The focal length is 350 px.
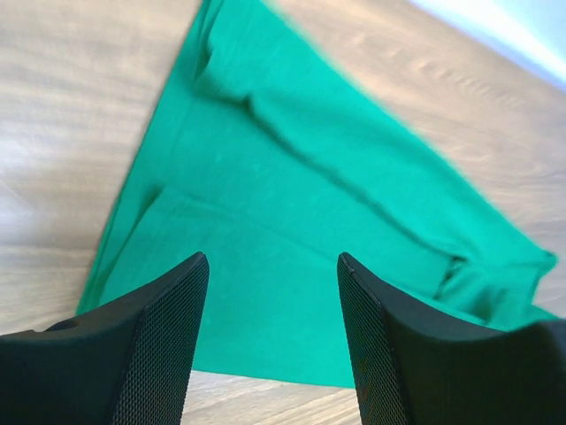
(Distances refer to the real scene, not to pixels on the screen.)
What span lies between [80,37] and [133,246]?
127 mm

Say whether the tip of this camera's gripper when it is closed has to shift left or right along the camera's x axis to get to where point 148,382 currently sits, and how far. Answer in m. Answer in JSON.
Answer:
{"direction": "left", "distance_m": 0.029}

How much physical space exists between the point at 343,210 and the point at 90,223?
202 mm

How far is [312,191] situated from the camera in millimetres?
295

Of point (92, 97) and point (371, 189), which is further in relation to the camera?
point (371, 189)

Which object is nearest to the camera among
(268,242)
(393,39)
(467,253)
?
(268,242)

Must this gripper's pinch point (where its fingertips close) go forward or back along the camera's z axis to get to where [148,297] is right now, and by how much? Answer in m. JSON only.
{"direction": "back", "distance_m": 0.055}

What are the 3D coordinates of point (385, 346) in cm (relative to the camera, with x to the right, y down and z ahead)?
(2.3, 3.0, 8.0)

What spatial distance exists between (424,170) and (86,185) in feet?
1.035

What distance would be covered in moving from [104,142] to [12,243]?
75 mm

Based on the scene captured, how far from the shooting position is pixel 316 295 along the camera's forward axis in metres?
0.302

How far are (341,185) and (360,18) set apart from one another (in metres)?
0.157

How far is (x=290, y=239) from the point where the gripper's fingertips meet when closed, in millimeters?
135

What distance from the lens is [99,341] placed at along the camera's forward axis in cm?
6.4

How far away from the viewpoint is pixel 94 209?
20.9 cm

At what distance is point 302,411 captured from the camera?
1.001ft

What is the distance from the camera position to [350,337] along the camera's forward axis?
0.400 ft

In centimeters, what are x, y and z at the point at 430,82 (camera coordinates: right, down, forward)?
(16.0, -14.8, 37.9)

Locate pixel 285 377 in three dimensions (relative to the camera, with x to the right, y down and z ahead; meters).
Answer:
(0.000, 0.134, 0.289)

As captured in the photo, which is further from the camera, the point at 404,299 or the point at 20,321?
the point at 20,321

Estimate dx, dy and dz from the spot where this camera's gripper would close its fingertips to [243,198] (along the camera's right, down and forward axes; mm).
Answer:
(-26, -30, 111)

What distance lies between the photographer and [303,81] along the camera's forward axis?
10.85 inches

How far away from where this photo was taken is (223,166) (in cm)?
25.1

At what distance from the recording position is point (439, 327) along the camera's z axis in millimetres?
70

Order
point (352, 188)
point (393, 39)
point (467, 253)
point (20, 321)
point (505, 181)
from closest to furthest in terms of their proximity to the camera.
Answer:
point (20, 321), point (352, 188), point (393, 39), point (467, 253), point (505, 181)

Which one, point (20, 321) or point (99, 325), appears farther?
point (20, 321)

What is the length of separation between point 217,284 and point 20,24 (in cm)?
19.1
